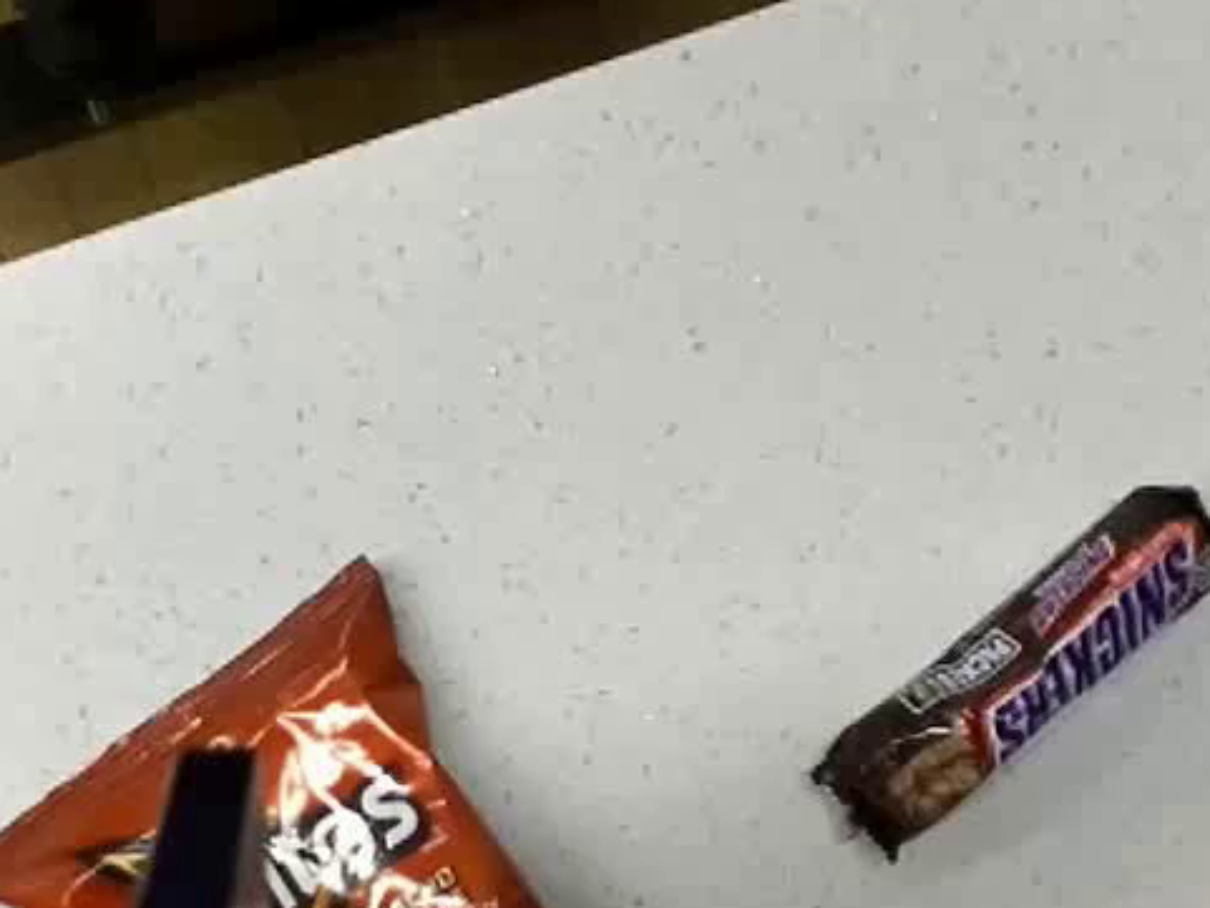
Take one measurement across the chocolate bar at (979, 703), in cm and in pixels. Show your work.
Physical size ~ 12.4 cm
Edges: (850, 811), (1206, 514)
Size in pixels = sqrt((1206 - 850)**2 + (811 - 514)**2) = 464 px
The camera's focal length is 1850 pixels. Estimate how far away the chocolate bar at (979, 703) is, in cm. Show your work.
Depth = focal length * physical size / size in pixels = 1850 * 12.4 / 464 = 49.4 cm
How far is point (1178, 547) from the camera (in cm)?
49.5
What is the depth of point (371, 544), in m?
0.491
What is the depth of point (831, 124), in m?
0.496
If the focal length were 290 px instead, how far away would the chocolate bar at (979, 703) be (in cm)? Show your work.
Depth = focal length * physical size / size in pixels = 290 * 12.4 / 464 = 7.8 cm
